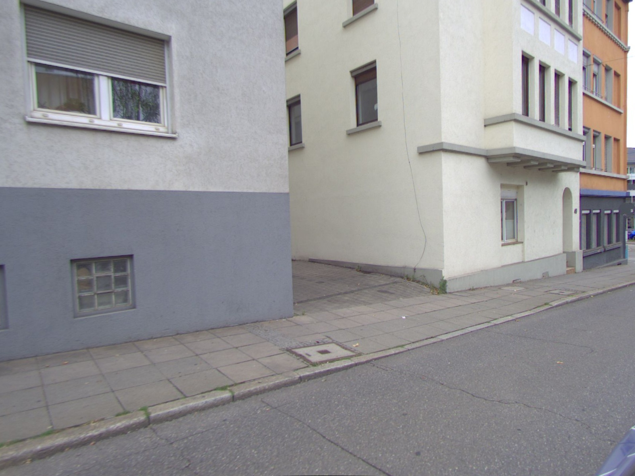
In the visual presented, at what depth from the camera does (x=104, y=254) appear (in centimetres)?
507

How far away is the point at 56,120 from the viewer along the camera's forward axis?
489 cm

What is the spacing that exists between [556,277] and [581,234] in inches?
166

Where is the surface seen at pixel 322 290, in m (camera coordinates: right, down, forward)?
(0.12, 1.21, 9.32)

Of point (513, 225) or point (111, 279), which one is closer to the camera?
point (111, 279)

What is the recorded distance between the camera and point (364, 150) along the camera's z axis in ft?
39.6

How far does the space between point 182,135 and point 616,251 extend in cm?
2225

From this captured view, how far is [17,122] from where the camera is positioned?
4.53 metres

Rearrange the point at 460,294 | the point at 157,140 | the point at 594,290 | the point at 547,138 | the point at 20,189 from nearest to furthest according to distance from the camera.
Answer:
the point at 20,189, the point at 157,140, the point at 460,294, the point at 594,290, the point at 547,138

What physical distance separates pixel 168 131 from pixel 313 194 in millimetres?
8684

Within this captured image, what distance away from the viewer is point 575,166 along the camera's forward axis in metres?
13.9

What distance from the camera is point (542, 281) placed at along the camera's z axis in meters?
12.4

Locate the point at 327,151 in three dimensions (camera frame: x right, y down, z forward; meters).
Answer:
(0.35, -2.84, 13.43)

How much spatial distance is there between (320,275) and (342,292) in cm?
212

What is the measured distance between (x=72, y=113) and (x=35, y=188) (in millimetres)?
1045

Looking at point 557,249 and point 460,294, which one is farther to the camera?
point 557,249

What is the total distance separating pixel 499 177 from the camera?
11.8 meters

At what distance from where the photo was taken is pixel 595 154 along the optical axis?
17569 millimetres

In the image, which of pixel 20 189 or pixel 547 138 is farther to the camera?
pixel 547 138

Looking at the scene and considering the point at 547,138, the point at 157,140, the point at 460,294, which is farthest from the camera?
the point at 547,138

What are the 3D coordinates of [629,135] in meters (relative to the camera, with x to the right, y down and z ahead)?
(16.79, -5.31, 20.68)

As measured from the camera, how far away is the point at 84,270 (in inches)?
201

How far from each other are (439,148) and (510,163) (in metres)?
3.61
